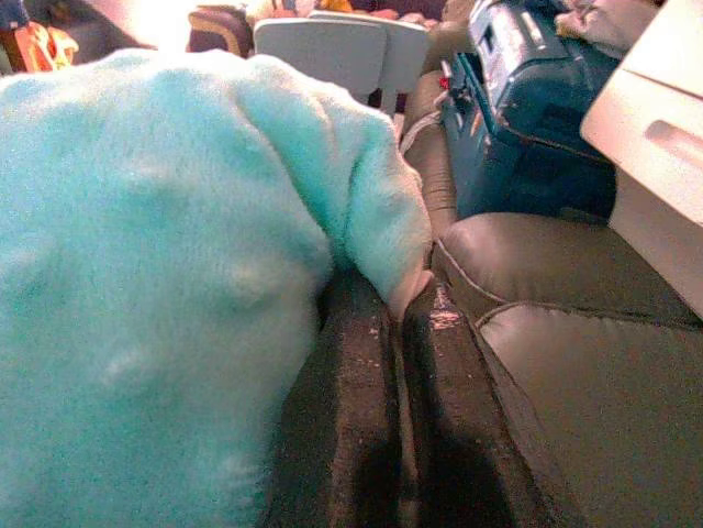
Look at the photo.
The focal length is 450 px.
Input: Straight-line distance, the surface at (x=528, y=101) to the surface at (x=155, y=351) in mm? A rough figure will do. Just the number.
Output: 649
Input: Straight-line distance, the surface at (x=672, y=275) to the surface at (x=497, y=273) in mm? A rough figure will do. Just the number.
Output: 192
Input: Straight-line distance, the surface at (x=119, y=80) to the surface at (x=113, y=68) in mm? A rough figure will do. Just the number.
Output: 12
Input: Give me the depth of the surface at (x=422, y=504). In mm, please. A rough figure will do. Just the number.
Output: 66
Input: Depth comparison between the surface at (x=497, y=273) and the surface at (x=155, y=351): which is farther?
Output: surface at (x=497, y=273)
Input: How far from the camera would you say the surface at (x=119, y=80) is in mm? A rough figure will do. Just the number.
Output: 88
Input: Quick one: depth of the surface at (x=528, y=101) in mm? A rough figure will do. Just the number.
Output: 609
